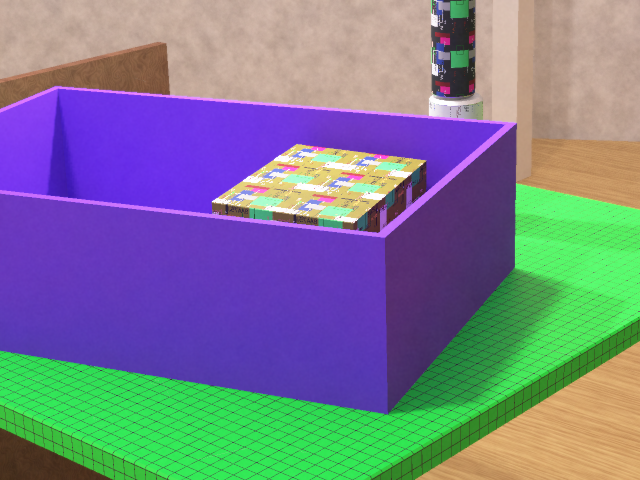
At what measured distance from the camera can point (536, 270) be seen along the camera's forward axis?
1677 millimetres

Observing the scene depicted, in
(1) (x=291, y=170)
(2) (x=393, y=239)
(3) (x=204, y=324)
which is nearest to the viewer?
(2) (x=393, y=239)

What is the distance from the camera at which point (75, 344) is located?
1.46m

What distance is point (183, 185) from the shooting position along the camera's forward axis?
182.1cm

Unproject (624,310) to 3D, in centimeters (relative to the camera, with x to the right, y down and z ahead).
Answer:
(32.1, 7.4, 155.8)

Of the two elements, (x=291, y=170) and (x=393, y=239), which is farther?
(x=291, y=170)

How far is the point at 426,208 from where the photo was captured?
54.32 inches

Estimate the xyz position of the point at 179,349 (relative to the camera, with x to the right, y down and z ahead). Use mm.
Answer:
(-134, 105, 1414)

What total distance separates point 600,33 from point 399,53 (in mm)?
681

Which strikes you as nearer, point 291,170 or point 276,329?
point 276,329

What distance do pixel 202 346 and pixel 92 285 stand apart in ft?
0.41

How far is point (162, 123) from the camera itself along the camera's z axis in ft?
5.92

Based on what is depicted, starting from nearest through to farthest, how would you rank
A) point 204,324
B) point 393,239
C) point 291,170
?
point 393,239 → point 204,324 → point 291,170

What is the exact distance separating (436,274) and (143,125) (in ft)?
1.76

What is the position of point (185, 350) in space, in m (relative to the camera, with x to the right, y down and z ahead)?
(-0.128, 0.105, 1.412)

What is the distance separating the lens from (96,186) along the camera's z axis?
6.148 ft

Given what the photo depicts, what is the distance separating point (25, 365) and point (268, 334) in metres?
0.27

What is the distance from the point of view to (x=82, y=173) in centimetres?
187.6

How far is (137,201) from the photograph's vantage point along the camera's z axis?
1.86 m

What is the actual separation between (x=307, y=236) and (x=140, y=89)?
44.09 inches

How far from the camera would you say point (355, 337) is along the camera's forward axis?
4.364ft

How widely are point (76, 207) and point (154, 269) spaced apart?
0.318ft
